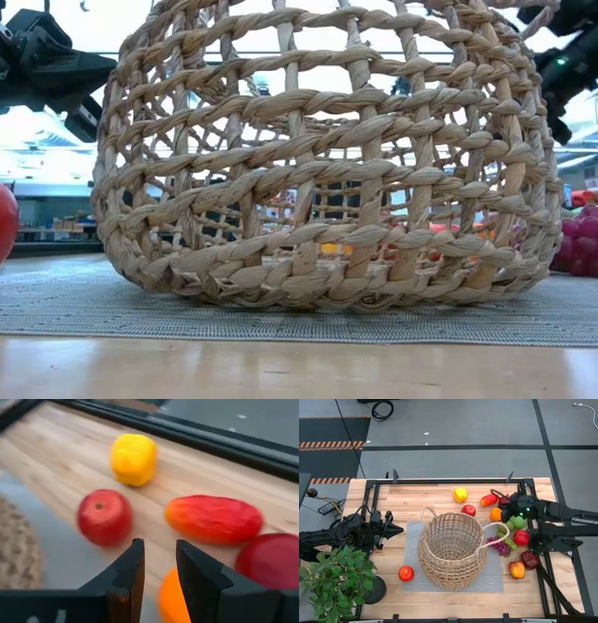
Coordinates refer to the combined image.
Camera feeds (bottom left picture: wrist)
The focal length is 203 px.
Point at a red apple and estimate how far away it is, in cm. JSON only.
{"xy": [103, 516], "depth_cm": 25.4}
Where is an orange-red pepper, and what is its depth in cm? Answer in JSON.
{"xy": [213, 519], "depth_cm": 23.3}
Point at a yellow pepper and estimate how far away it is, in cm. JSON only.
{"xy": [134, 458], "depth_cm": 30.8}
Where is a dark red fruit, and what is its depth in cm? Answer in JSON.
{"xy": [284, 562], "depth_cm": 18.4}
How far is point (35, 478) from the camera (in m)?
0.428
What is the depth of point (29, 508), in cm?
38.3
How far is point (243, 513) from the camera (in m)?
0.231
